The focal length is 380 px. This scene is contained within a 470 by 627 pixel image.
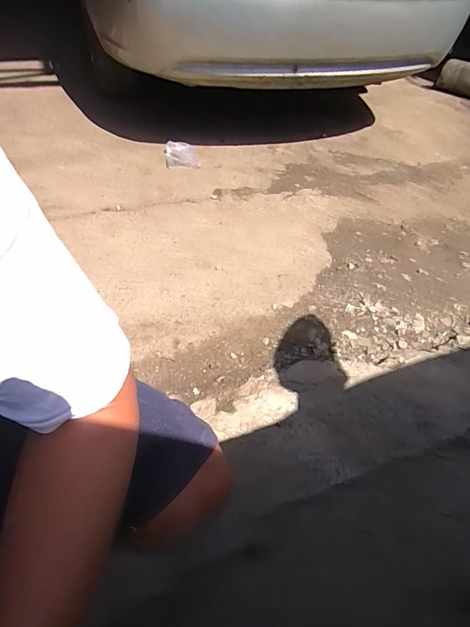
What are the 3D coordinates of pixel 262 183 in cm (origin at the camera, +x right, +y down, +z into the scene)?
(11.0, -52.5, 152.1)

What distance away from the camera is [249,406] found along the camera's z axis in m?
0.85

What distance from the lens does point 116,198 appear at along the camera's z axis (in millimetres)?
1366

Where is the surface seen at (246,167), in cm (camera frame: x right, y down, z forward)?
(4.8, -60.6, 157.1)

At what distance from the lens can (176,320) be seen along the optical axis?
1.05 m

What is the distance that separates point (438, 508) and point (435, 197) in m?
1.26

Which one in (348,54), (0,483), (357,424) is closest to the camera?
(0,483)

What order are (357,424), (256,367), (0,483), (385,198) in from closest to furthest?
(0,483), (357,424), (256,367), (385,198)

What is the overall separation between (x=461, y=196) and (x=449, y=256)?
0.43m

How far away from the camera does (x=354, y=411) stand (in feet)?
2.83

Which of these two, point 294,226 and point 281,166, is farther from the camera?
point 281,166

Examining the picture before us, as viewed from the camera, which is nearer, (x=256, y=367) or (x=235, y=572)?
(x=235, y=572)

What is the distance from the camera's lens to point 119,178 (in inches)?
57.06

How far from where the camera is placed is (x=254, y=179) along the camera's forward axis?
152.0 centimetres

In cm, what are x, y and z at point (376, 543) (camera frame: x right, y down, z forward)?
(26.2, 42.4, 69.7)

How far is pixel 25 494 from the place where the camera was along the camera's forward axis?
0.28m

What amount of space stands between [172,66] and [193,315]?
919 millimetres

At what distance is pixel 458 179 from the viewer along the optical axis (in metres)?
1.66

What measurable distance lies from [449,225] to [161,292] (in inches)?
44.15

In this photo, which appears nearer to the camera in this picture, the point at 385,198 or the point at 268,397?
the point at 268,397

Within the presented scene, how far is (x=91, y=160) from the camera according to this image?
151.3 centimetres

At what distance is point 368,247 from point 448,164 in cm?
79.4

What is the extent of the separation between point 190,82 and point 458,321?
1.24 m
